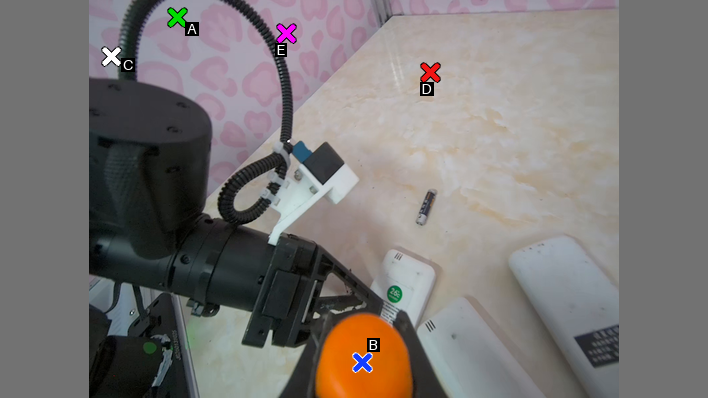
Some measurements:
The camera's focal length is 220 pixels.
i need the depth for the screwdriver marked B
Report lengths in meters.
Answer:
0.063
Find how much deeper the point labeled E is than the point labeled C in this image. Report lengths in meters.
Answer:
0.135
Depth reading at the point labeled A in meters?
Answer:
0.400
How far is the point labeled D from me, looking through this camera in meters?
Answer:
0.392
